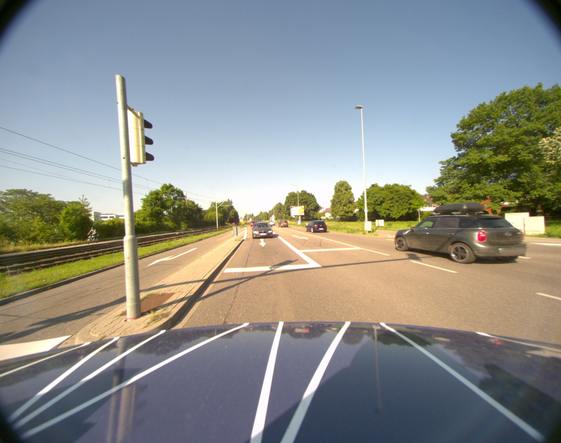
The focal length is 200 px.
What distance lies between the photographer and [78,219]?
23760 millimetres

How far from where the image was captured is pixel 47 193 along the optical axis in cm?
7039

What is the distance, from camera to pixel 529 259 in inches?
186

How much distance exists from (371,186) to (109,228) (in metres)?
60.1

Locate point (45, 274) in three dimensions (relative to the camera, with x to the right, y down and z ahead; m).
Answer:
(-9.01, 1.92, 7.53)

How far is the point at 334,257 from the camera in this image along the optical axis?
8398 millimetres

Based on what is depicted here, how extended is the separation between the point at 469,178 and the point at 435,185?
7759mm

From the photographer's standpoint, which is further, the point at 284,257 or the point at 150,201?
the point at 150,201

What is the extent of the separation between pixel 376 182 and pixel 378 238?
4878 centimetres

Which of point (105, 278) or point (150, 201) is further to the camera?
point (150, 201)

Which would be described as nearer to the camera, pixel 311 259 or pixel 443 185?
pixel 311 259

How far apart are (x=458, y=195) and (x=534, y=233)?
39545 mm

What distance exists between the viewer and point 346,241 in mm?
14053

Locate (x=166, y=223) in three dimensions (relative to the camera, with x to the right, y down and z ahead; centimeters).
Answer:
(-2652, -8, 4553)

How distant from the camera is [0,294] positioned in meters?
5.16

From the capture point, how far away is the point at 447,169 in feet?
123

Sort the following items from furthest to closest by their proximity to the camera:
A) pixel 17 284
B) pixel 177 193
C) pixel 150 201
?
pixel 177 193, pixel 150 201, pixel 17 284

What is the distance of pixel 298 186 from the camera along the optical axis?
4680 centimetres

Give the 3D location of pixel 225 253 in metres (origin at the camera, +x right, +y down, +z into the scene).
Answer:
(-2.79, 1.45, 9.72)

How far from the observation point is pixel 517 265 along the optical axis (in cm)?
483

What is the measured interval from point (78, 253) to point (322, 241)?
17.9 metres

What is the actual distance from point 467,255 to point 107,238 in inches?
1477

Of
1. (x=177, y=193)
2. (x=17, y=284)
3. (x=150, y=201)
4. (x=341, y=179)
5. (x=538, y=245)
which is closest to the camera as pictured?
(x=538, y=245)
